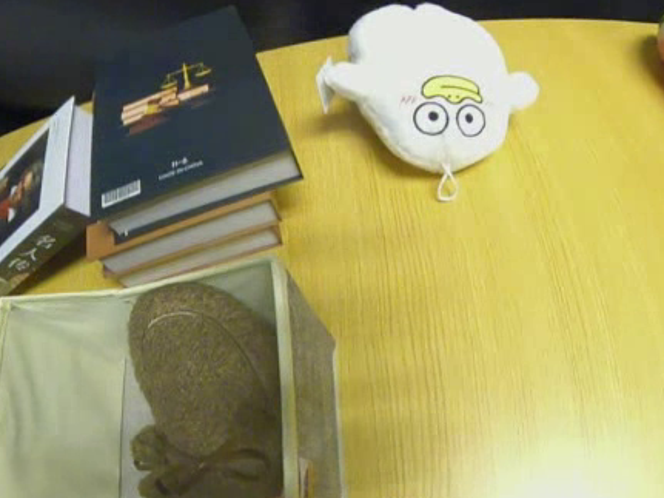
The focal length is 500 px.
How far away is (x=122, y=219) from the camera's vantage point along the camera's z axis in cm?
38.4

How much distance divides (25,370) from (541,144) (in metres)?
0.506

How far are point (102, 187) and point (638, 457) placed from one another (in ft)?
1.620

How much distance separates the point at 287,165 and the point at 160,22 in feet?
1.470

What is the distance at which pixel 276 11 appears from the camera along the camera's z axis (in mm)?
660

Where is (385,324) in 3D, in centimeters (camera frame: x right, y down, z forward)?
(4.5, 7.0, 40.9)

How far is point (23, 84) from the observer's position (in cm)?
65.4

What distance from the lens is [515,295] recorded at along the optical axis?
0.397 m

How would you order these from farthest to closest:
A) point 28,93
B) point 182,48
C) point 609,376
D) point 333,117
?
point 28,93 → point 333,117 → point 182,48 → point 609,376

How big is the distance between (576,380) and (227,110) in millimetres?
372

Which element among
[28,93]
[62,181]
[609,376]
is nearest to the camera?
[609,376]

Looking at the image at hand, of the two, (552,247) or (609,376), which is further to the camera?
(552,247)

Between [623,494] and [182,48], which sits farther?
[182,48]

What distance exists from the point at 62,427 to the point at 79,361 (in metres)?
0.063

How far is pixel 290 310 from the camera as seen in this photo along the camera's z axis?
24.8 centimetres

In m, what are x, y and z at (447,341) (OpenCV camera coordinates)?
(0.093, 0.082, 0.389)

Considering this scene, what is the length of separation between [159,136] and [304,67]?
10.96 inches

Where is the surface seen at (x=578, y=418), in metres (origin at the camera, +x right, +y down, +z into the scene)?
(0.193, 0.138, 0.334)

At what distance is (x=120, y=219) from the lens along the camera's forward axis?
384mm

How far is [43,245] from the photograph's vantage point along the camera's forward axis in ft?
1.423

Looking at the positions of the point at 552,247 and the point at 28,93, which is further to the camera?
the point at 28,93

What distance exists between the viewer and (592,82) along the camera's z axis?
511mm

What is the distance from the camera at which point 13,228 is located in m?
0.442
